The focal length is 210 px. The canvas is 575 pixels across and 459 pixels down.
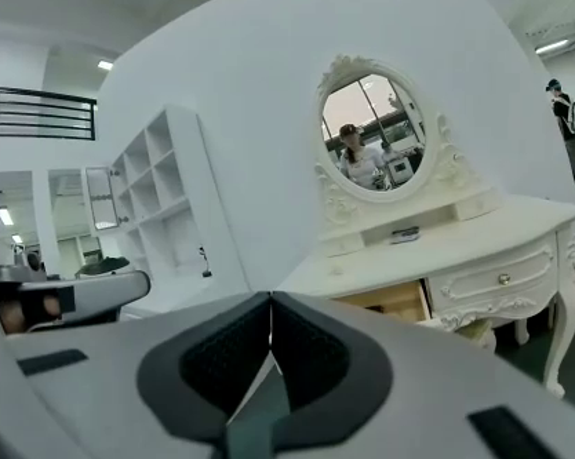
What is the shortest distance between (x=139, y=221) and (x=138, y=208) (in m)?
0.117

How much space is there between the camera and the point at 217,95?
1.157 m

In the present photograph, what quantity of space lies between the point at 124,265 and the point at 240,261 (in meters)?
1.354

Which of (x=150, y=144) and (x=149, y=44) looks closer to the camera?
(x=150, y=144)

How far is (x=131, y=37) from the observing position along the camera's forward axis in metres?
2.459

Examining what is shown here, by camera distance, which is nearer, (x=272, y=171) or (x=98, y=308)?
(x=98, y=308)

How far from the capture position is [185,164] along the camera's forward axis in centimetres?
111.9

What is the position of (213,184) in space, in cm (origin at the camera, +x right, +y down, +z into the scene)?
(-49.1, -29.0, 129.1)

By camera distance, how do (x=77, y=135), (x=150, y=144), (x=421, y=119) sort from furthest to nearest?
(x=77, y=135) → (x=150, y=144) → (x=421, y=119)

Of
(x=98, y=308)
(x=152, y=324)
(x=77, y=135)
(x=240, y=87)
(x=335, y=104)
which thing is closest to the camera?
(x=152, y=324)

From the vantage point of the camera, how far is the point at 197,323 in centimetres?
7.7

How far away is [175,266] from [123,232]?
56.7cm

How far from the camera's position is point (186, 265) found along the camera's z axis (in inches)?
63.52

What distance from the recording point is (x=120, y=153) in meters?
1.366

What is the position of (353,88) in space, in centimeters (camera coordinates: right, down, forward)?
(33.4, -65.5, 83.3)

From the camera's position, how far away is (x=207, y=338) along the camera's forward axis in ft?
0.225

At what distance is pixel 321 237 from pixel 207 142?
3.288 ft

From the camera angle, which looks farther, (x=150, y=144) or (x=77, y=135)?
(x=77, y=135)

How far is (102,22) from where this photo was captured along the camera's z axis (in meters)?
1.893

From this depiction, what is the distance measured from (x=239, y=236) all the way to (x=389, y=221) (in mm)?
891

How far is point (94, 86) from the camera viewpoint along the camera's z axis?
7.886 ft

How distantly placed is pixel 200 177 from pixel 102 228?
105.4cm

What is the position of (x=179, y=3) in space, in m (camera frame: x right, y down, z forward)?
(-1.991, -4.173, 2.167)
